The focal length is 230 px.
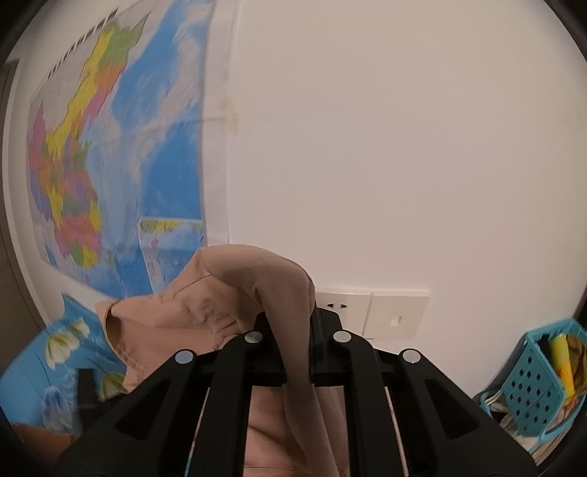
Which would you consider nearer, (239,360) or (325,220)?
(239,360)

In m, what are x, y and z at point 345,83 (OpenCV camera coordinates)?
(0.059, -0.173, 0.202)

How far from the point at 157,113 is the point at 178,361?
0.317 m

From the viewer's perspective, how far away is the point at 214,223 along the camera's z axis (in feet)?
0.912

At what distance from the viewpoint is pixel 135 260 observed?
0.321 metres

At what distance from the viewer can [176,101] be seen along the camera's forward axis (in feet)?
0.763

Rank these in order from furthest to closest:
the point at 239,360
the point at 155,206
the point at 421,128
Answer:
1. the point at 155,206
2. the point at 421,128
3. the point at 239,360

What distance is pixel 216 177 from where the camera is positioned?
0.259 metres

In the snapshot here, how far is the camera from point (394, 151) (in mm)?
221

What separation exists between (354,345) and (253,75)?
0.275 metres

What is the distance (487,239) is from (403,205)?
0.492 feet

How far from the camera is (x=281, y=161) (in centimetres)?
24.2

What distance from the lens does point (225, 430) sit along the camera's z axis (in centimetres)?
4.0

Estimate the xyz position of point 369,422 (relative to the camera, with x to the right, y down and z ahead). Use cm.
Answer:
(2.0, 4.7, 4.2)

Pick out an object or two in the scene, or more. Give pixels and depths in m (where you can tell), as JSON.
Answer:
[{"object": "map", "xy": [110, 165], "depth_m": 0.276}, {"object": "teal basket", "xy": [539, 378]}, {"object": "jacket", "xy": [206, 305]}]

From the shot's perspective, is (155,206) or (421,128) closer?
(421,128)

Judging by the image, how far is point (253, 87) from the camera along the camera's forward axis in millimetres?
217

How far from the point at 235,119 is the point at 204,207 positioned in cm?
11.6
